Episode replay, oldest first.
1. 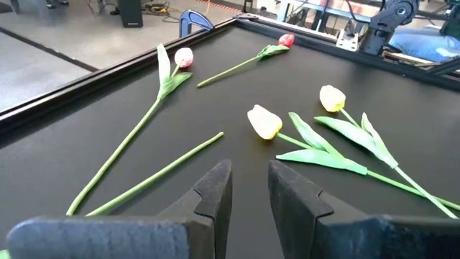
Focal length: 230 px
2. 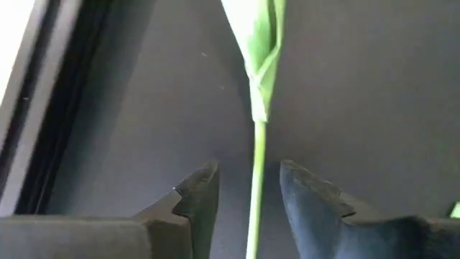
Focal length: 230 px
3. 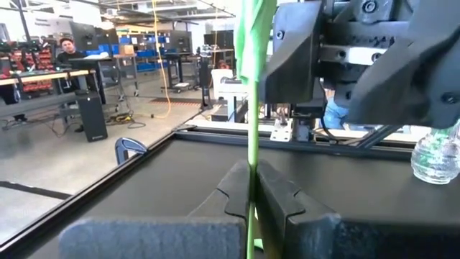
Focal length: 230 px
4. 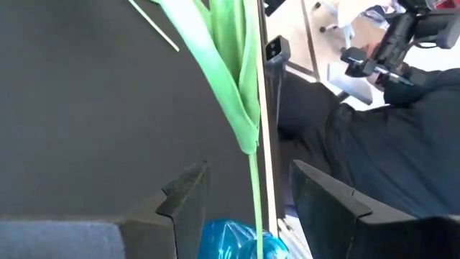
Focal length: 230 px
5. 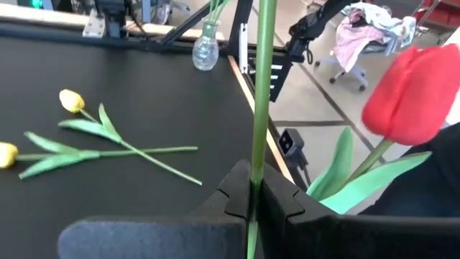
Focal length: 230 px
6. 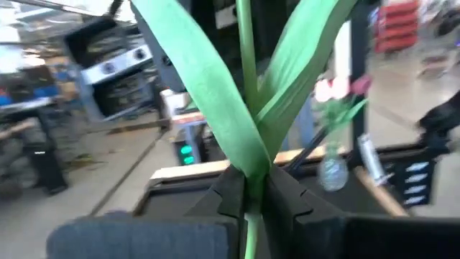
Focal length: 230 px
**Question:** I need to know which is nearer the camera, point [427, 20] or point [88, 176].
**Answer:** point [88, 176]

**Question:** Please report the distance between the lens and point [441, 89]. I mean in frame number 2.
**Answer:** 10.7 cm

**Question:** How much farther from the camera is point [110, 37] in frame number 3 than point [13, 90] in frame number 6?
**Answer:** 67.0 cm

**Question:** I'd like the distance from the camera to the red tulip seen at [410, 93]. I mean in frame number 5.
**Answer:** 9.8 cm

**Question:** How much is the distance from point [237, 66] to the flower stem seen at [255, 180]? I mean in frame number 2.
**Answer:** 5.4 cm

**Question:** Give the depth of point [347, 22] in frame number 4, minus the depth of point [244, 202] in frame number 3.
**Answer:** 224.8 cm

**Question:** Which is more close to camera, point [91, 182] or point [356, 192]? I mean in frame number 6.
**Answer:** point [356, 192]

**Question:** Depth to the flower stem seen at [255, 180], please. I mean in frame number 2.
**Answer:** 10.8 cm

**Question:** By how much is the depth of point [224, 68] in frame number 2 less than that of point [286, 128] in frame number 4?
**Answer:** 66.1 cm

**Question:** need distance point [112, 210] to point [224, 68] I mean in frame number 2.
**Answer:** 8.6 cm

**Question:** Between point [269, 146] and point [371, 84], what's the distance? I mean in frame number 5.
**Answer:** 287.0 cm

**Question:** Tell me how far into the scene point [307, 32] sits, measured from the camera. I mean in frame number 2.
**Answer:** 10.7 cm

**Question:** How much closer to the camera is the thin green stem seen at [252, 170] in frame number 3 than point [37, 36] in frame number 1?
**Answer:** 234.4 cm

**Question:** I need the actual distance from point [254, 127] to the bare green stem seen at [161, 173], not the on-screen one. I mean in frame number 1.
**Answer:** 12.4 cm

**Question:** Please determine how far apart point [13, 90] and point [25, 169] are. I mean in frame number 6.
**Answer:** 123.1 cm

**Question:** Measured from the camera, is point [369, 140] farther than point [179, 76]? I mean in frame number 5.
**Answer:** yes

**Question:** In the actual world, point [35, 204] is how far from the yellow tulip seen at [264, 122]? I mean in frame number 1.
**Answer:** 23.4 cm

